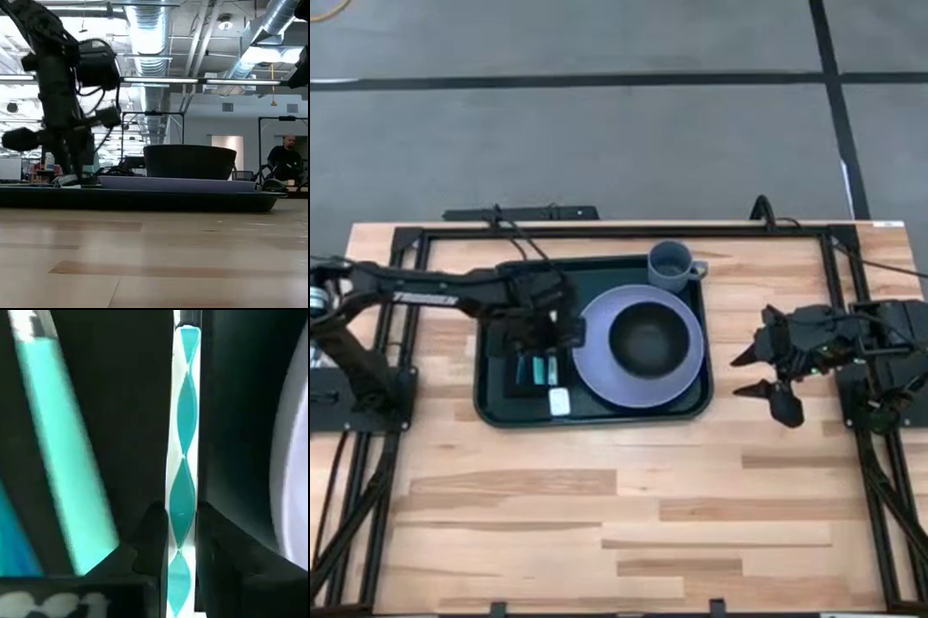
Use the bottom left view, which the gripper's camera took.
Tell me whether the surface at x=274, y=390 is closer to the camera than the thin teal-and-white utensil @ x=184, y=433. Return JSON.
Answer:
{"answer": false}
Where along the depth axis is the surface at x=158, y=562, counting from the camera (m)? Round it. Return JSON.
Answer:
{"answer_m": 0.07}
distance from camera to the surface at x=35, y=454 (m)? Round it. Return JSON.
Answer:
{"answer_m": 0.12}
How much is the distance from the surface at x=274, y=390 to the thin teal-and-white utensil @ x=184, y=433 (m)? Round it. Return JSON.
Answer:
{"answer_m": 0.06}
I'd like the distance from the camera to the surface at x=27, y=392. Answer in m. Round it. Return JSON.
Answer:
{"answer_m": 0.11}
Compute the depth of the surface at x=98, y=517 in camera coordinates. Answer in m. Round it. Return JSON.
Answer:
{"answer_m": 0.13}
In this picture, how far from the camera is the surface at x=132, y=571 (m)? Round it. Return JSON.
Answer:
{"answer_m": 0.06}
Need depth of the surface at x=125, y=510 from the camera. Answer in m. Round it. Return JSON.
Answer:
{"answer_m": 0.14}
